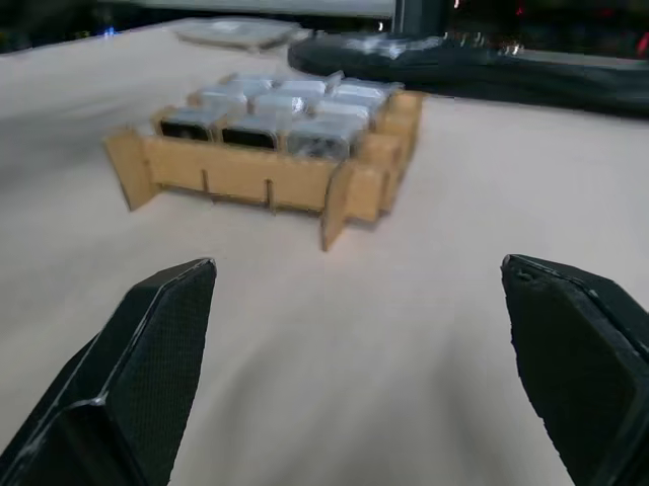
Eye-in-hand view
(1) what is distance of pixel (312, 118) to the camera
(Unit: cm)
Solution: 28.2cm
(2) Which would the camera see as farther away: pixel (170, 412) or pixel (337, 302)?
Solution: pixel (337, 302)
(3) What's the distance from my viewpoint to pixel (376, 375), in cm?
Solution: 15.8cm
